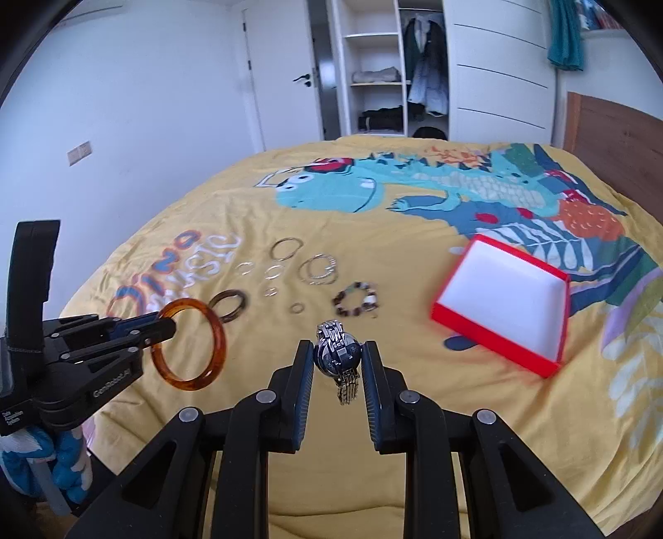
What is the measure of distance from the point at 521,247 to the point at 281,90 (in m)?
2.15

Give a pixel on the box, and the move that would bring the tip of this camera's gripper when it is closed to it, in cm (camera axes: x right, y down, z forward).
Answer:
(502, 302), offset (26.0, -0.6, 21.7)

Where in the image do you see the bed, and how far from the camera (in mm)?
(359, 477), 204 mm

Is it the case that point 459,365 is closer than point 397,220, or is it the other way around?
point 459,365

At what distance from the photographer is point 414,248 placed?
1.524ft

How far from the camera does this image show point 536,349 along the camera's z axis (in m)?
0.27

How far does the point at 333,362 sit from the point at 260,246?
47.3 cm

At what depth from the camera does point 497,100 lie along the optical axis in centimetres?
101.3

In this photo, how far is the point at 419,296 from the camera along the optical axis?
380 mm

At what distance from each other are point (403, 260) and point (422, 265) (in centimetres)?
3.6

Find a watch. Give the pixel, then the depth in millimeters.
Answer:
(338,358), 109 millimeters

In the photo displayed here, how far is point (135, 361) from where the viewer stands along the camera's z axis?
0.11 meters

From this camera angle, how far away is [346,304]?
0.39 meters

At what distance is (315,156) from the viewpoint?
3.388 feet

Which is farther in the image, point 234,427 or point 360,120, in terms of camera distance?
point 360,120

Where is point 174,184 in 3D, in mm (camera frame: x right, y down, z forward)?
(-1209, -731, 1514)

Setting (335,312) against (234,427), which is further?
(335,312)

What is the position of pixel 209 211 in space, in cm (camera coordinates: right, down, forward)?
(-40.1, -22.5, 70.6)

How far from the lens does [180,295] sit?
0.42 m

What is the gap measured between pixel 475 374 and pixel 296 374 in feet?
0.89
